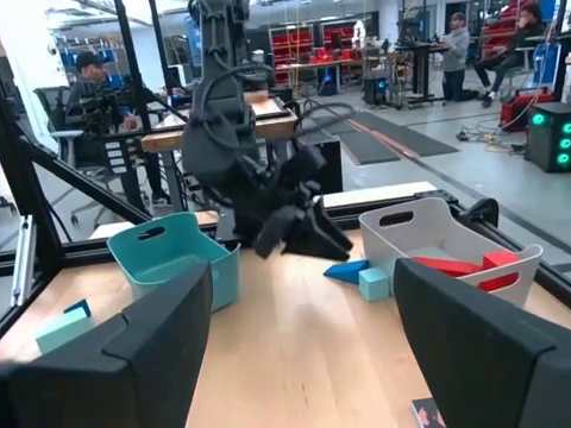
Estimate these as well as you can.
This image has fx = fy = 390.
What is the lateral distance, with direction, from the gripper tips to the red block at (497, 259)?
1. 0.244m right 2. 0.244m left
1. 0.244m right
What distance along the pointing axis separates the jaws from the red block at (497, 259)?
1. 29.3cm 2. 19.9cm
1. 29.3cm
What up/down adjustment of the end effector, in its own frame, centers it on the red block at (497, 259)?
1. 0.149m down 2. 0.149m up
1. 0.149m down
